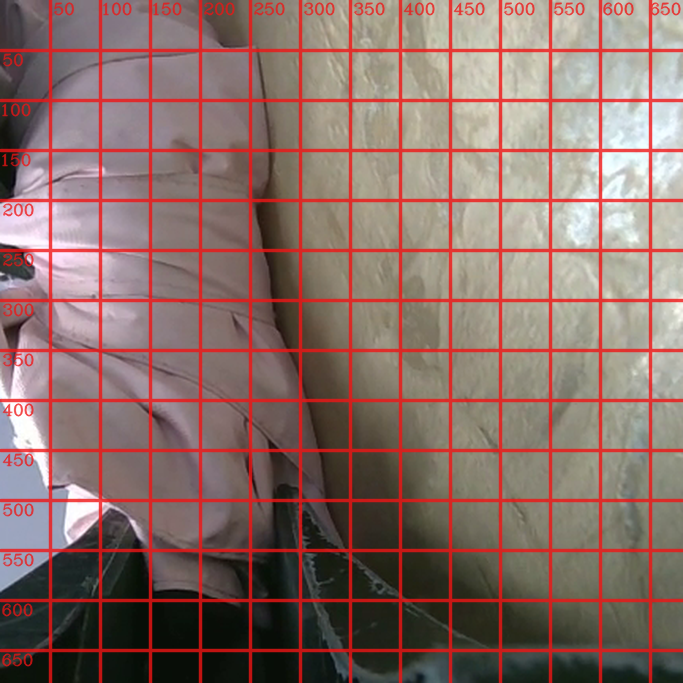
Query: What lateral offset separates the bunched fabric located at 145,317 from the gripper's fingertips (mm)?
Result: 16mm left.
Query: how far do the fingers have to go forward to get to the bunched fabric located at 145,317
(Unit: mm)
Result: 25mm.
